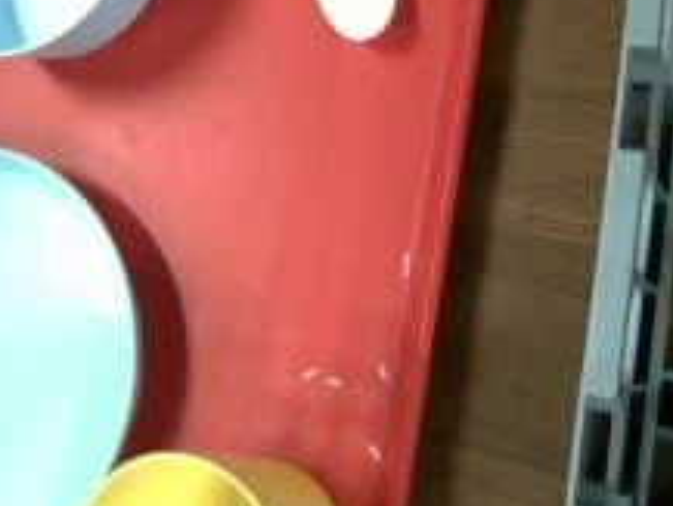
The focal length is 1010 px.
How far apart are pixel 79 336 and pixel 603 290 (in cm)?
24.4

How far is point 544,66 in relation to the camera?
381mm

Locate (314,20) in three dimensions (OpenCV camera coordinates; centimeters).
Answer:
(-0.9, -9.7, 41.1)

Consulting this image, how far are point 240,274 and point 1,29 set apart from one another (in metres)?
0.166

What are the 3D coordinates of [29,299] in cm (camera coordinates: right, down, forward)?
(-13.4, 2.0, 44.1)

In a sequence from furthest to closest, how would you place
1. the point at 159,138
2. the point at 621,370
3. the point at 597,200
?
the point at 159,138, the point at 597,200, the point at 621,370

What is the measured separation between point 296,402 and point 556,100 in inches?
6.00

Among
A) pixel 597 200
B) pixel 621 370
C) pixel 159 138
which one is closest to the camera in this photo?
pixel 621 370

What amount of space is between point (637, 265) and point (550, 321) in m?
0.103

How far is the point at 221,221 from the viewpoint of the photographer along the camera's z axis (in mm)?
417

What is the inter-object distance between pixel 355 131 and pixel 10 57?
0.495ft

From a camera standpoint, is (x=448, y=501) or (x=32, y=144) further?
(x=32, y=144)

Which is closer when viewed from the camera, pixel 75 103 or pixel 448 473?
pixel 448 473

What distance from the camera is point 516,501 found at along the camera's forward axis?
1.211ft

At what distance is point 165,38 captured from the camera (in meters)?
0.435

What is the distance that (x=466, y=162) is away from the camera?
386 mm

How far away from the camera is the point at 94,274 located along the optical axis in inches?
16.93

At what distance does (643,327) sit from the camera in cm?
31.4

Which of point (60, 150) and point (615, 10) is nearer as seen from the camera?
point (615, 10)

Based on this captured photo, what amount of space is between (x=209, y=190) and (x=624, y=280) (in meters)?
0.203

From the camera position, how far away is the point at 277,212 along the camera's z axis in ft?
1.341

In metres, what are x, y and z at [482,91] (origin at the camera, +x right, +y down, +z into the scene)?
(0.057, -0.063, 0.388)

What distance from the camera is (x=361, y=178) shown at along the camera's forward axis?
0.398 meters
